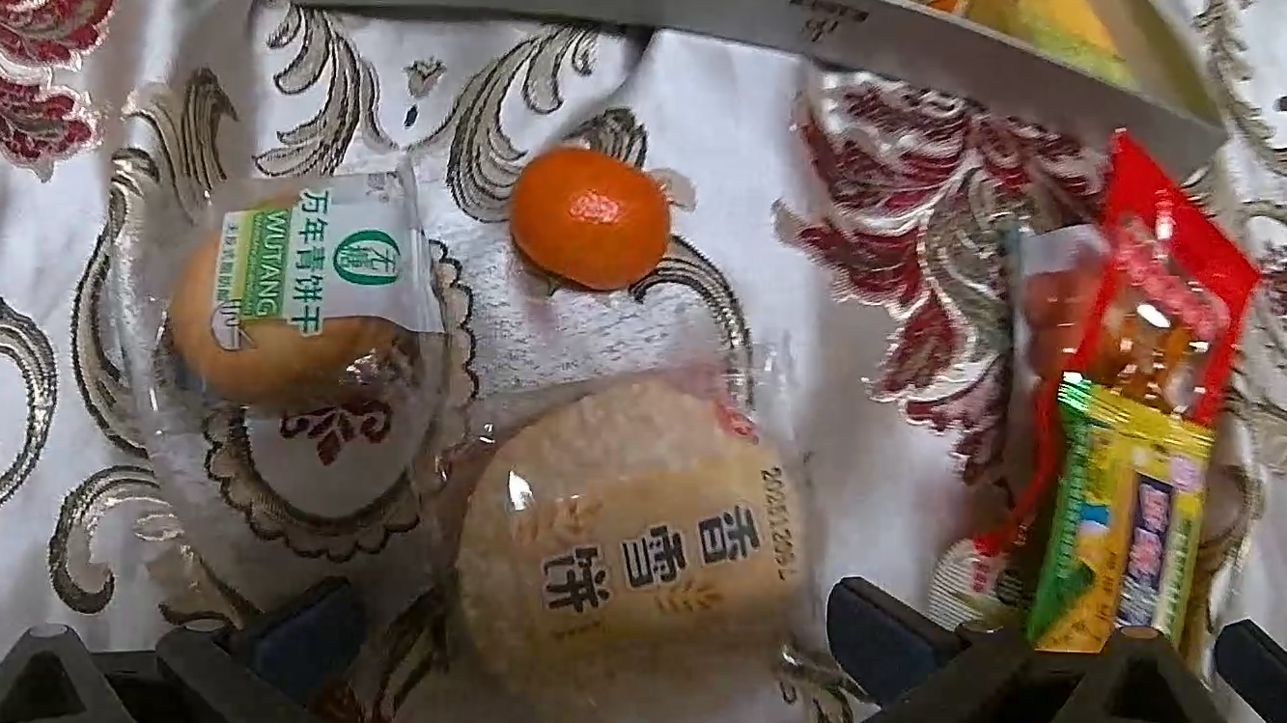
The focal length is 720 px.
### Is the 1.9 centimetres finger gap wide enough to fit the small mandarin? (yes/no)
no

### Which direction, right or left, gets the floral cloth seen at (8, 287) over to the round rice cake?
right

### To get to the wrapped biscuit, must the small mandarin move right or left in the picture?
left

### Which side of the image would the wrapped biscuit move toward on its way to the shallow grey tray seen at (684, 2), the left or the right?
right

